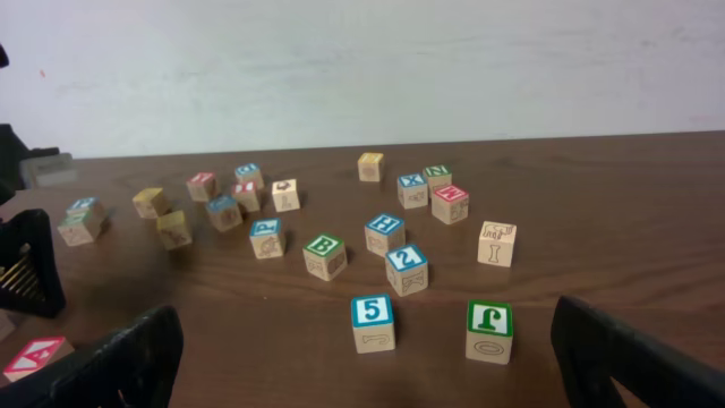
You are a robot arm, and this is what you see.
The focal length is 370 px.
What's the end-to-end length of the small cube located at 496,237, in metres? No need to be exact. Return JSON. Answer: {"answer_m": 0.04}
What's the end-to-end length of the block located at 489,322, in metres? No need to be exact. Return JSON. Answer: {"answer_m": 0.04}
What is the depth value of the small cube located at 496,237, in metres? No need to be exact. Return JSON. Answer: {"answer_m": 0.33}
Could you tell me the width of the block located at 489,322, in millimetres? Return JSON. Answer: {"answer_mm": 29}
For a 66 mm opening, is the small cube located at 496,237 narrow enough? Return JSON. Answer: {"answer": true}
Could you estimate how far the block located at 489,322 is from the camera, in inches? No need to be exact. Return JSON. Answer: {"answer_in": 10}
